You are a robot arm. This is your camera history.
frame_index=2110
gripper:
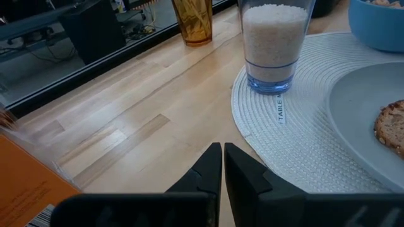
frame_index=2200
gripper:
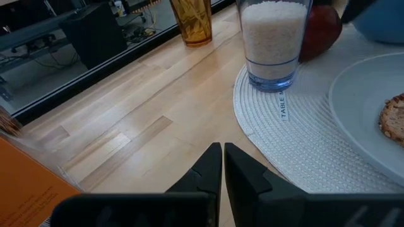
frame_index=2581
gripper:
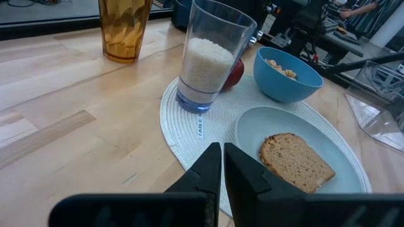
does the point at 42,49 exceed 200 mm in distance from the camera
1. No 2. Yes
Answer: 2
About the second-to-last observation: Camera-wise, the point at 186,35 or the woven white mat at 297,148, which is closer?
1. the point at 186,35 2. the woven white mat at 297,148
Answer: 2
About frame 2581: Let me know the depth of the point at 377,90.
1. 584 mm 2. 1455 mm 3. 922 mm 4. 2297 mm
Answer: 1
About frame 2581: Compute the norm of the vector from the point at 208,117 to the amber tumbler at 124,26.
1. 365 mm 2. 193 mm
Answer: 2
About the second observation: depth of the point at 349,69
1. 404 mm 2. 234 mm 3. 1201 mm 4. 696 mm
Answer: 2
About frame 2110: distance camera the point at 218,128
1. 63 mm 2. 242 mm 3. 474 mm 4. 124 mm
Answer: 2
